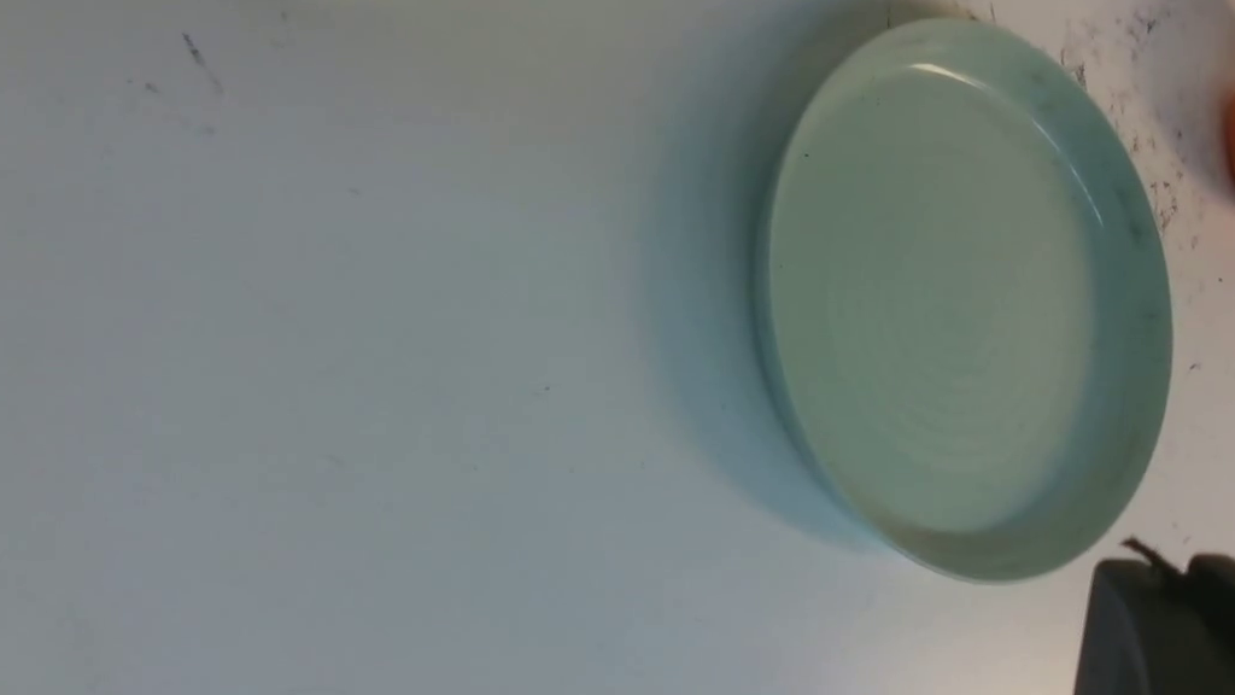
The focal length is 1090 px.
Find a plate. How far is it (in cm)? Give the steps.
Position in the image: (963, 282)
Endpoints: (964, 22), (964, 577)
Apparent size = 577 − 22 = 555 px
Actual size ≈ 18.3 cm
Depth = focal length × actual size / apparent size = 1090 × 18.3 / 555 = 35.9 cm
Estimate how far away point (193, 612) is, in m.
0.234
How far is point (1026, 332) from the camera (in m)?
0.385
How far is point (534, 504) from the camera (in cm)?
28.0
